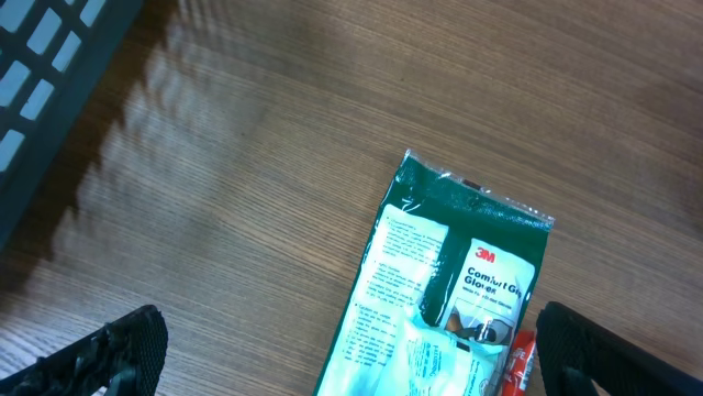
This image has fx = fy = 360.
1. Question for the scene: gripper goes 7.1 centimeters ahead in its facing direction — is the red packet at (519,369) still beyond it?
yes
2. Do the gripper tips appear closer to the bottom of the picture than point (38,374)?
No.
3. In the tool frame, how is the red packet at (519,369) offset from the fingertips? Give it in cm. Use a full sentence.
Shift 12 centimeters to the right, 14 centimeters down and 10 centimeters forward.
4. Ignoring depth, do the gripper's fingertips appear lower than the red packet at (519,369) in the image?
No.
